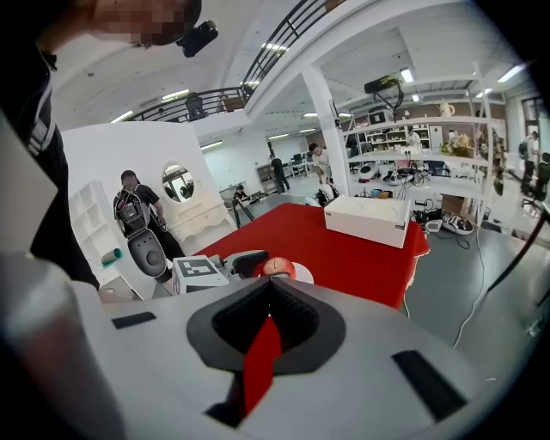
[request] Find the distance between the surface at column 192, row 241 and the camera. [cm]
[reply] Depth: 181.7cm.
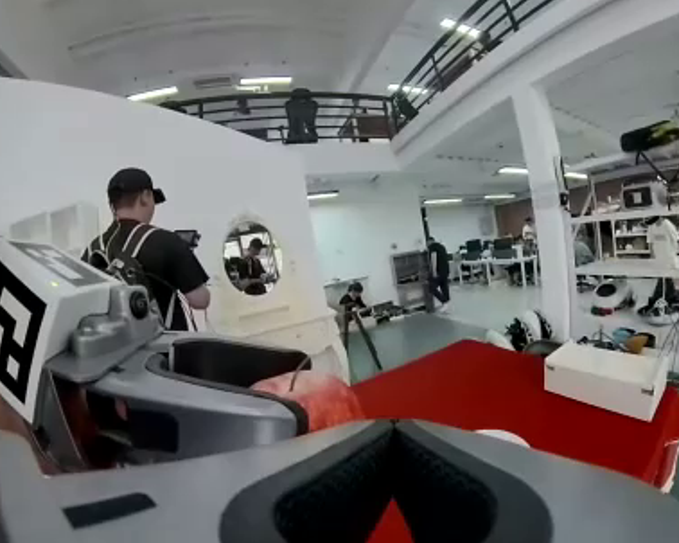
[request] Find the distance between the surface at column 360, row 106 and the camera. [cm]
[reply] Depth: 418.0cm.
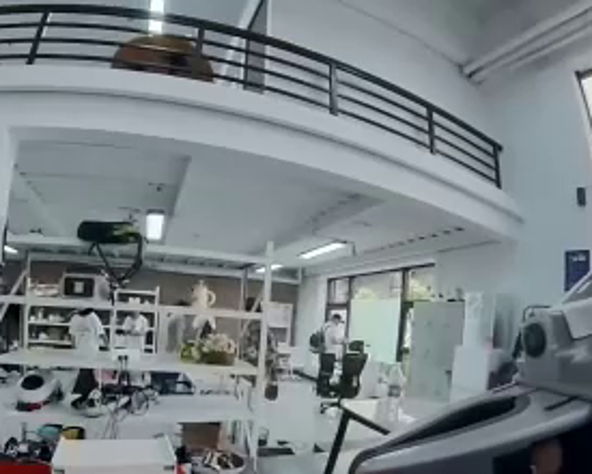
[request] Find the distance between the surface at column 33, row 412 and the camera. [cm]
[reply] Depth: 154.8cm.
